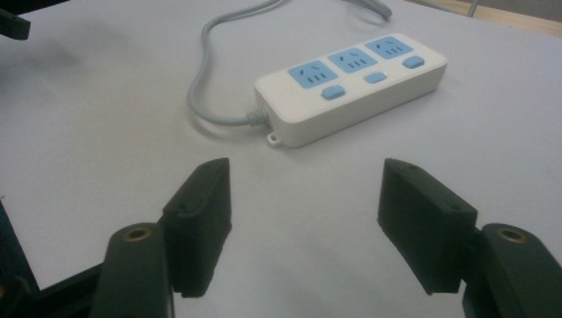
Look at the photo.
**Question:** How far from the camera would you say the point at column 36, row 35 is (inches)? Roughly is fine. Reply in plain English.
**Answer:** Maybe 16 inches.

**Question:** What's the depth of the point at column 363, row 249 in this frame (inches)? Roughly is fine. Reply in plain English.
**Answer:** Its depth is about 7 inches.

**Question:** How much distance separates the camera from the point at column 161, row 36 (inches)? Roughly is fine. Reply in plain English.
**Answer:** Roughly 15 inches.

